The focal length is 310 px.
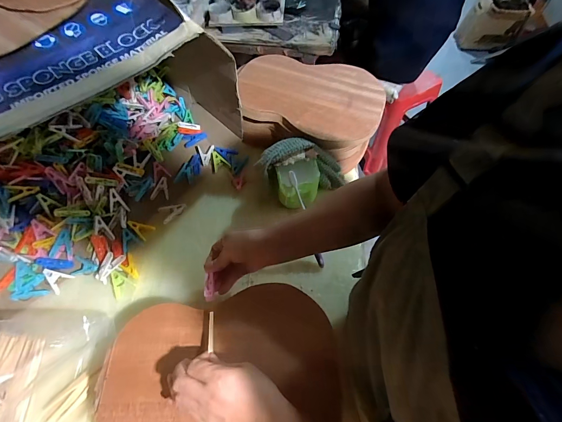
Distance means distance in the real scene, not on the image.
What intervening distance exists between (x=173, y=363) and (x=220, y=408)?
0.11 metres

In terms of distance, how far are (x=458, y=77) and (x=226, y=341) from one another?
2.51 m

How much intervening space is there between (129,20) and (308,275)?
0.50 metres

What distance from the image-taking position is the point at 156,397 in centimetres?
41.6

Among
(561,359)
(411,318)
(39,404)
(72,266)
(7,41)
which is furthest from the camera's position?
(72,266)

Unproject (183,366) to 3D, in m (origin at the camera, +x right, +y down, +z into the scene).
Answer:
(-0.124, 0.199, 0.393)

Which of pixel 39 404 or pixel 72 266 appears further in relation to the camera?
pixel 72 266

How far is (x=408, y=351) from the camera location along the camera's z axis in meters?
0.23

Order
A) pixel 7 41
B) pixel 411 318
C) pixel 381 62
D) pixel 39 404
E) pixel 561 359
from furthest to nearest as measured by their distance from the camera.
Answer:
pixel 381 62
pixel 39 404
pixel 7 41
pixel 411 318
pixel 561 359

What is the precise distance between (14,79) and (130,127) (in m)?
0.33

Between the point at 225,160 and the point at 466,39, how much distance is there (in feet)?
7.48

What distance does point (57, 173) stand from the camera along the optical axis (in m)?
0.59

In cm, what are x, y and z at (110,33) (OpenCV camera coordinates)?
(-24.7, -25.7, 44.4)

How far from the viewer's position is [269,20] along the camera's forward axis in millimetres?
1059

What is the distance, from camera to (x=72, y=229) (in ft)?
1.94

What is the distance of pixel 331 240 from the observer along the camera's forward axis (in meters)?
0.46

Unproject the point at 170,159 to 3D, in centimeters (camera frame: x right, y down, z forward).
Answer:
(-25.7, -11.9, 71.3)

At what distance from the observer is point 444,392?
0.637ft

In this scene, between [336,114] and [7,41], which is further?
[336,114]

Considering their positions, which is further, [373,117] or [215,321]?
[373,117]

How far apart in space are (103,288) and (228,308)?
254mm

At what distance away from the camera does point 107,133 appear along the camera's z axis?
651mm

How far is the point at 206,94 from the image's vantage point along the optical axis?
2.234 feet
